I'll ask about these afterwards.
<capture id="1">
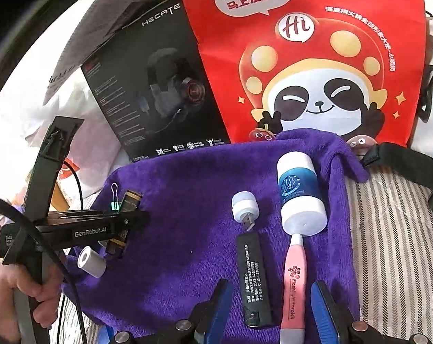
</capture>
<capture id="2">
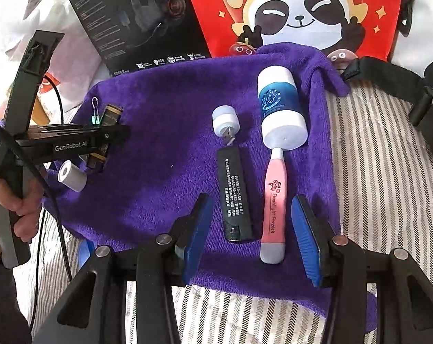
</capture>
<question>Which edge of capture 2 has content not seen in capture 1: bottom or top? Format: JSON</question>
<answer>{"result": "bottom"}</answer>
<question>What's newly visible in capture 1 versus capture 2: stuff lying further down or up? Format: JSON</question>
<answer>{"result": "up"}</answer>
